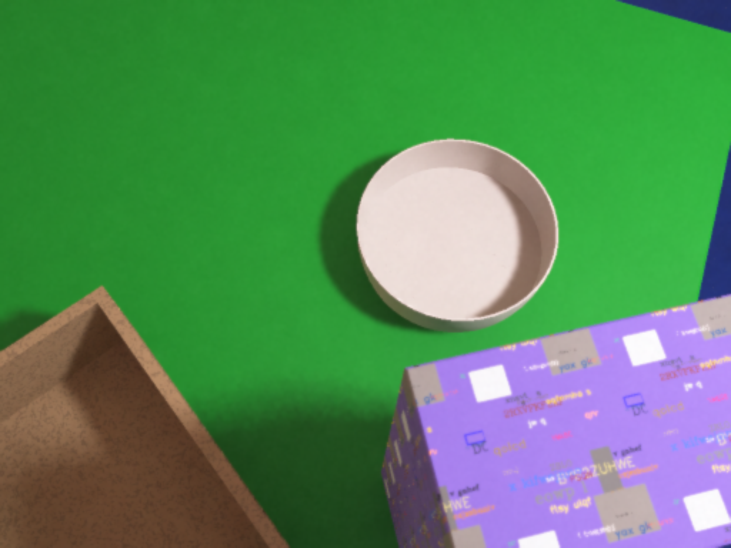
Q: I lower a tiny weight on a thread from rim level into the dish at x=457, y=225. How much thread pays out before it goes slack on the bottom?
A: approximately 27 millimeters
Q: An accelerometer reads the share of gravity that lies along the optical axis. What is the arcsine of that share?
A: approximately 67 degrees
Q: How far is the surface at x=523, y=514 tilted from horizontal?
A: approximately 0 degrees
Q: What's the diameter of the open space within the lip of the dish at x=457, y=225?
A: approximately 115 millimeters
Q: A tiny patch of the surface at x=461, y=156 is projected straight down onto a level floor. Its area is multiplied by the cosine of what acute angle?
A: approximately 84 degrees
